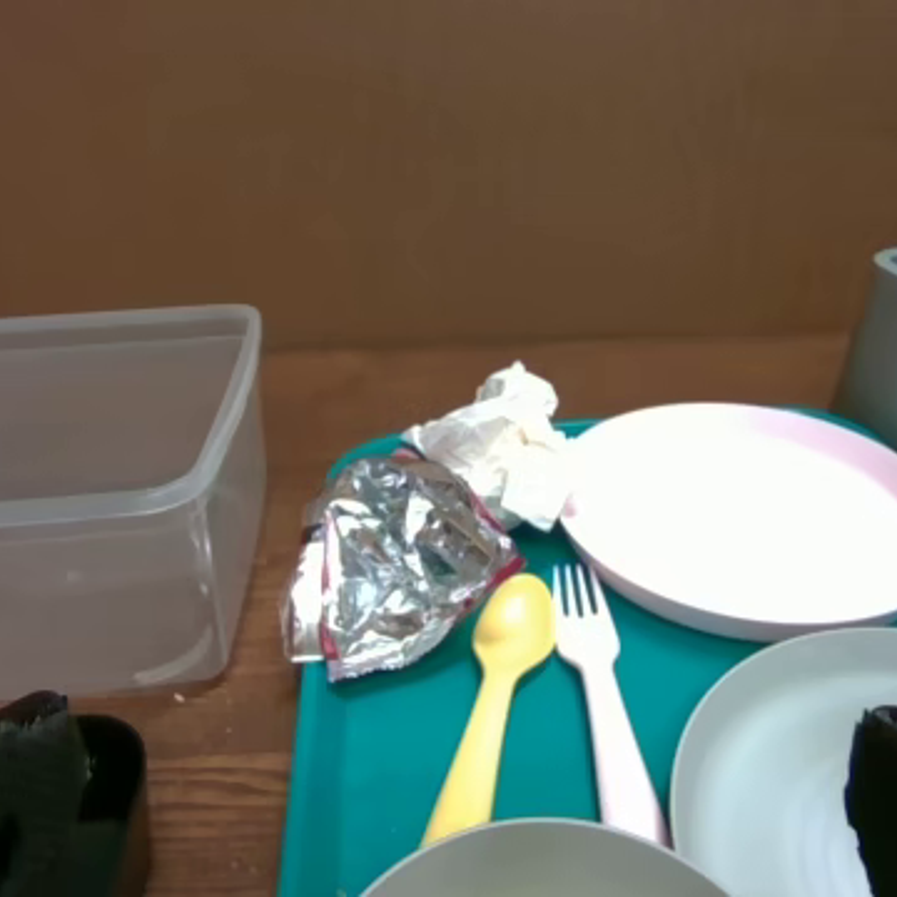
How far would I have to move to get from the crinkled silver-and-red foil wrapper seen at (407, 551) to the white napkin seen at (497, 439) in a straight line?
0.081 m

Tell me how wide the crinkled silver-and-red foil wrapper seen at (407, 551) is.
0.095 m

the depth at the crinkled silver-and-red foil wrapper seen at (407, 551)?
0.322 m

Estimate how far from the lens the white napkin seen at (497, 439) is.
0.378 m

